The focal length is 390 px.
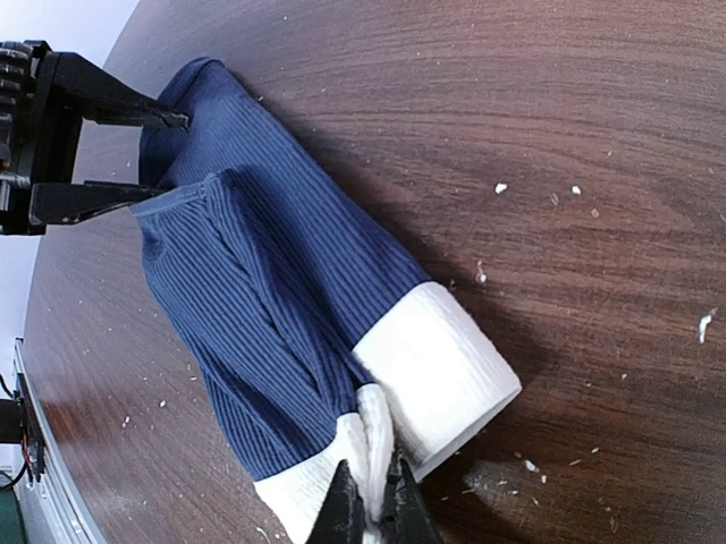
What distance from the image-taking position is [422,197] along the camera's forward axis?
115 mm

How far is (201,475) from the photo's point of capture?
145 mm

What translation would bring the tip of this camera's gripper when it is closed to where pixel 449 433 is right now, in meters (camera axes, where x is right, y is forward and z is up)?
(0.017, -0.010, 0.017)

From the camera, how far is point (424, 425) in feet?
0.281

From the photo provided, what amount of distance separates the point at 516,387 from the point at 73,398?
35.0 centimetres

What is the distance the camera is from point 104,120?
0.173 m

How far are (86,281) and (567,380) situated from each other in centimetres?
34.2

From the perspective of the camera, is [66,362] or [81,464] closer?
[81,464]

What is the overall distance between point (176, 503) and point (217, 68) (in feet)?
0.772

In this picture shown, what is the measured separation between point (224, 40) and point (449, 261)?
8.87 inches

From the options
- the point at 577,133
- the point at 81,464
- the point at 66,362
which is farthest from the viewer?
the point at 66,362

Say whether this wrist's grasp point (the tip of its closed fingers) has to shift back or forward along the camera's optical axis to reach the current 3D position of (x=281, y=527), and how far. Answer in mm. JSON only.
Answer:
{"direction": "forward", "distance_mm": 26}

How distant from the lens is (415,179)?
0.386 ft

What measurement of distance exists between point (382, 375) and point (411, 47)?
0.388ft

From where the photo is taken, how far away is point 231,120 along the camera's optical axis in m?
0.164

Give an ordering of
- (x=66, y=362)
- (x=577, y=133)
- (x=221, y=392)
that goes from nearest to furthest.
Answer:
1. (x=577, y=133)
2. (x=221, y=392)
3. (x=66, y=362)

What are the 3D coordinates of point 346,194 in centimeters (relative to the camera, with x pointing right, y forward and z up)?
(-0.8, 13.1, 2.6)

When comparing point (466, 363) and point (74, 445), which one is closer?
point (466, 363)

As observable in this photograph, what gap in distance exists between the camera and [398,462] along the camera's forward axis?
0.084 meters

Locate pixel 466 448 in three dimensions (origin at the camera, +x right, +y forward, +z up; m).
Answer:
(0.026, 0.093, -0.048)

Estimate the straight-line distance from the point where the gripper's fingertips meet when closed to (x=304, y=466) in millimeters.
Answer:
20

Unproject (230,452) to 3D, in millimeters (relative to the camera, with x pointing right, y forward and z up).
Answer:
(-56, 137, -74)

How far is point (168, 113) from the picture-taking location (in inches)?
6.82

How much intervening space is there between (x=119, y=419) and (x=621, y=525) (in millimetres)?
258

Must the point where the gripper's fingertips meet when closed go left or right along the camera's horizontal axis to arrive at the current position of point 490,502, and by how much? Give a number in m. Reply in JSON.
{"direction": "right", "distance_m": 0.031}

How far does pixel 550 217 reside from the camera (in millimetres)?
94
